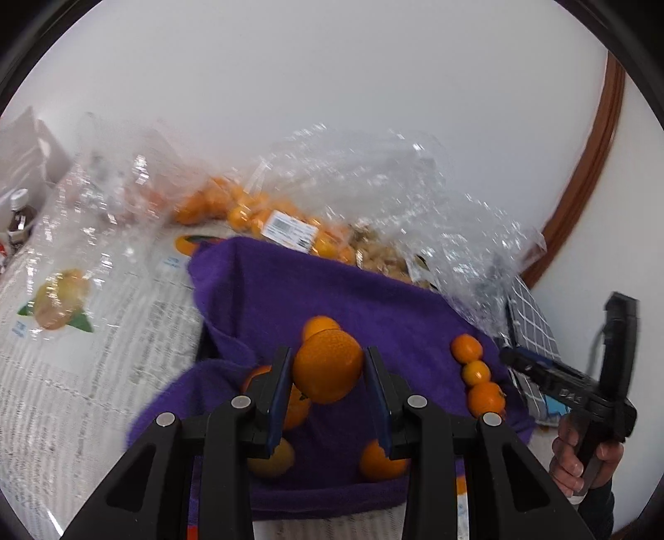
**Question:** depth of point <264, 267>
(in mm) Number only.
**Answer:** 229

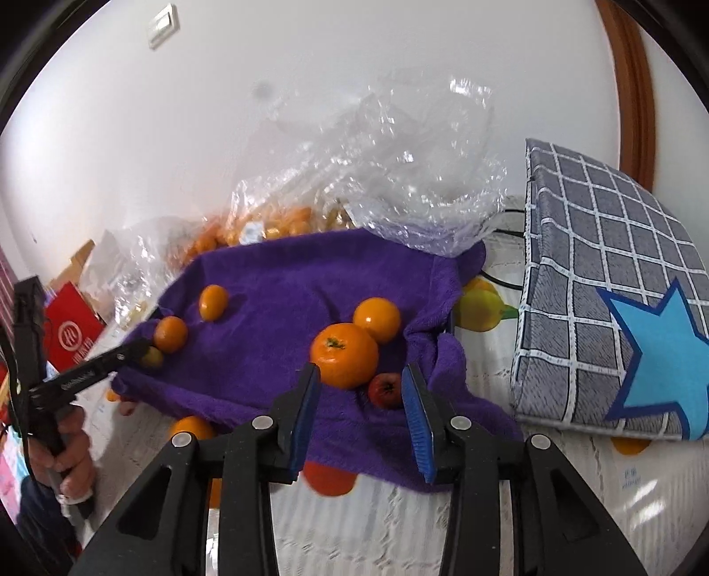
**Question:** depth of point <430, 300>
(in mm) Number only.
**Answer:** 195

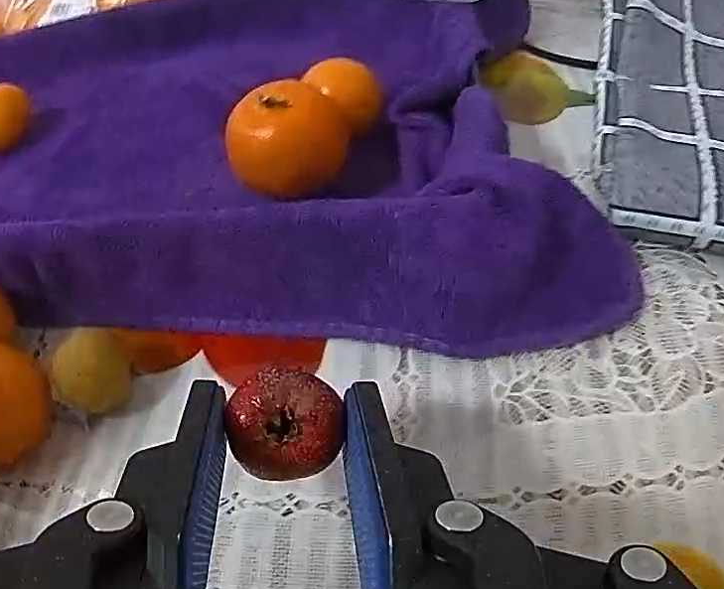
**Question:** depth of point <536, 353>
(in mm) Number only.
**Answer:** 167

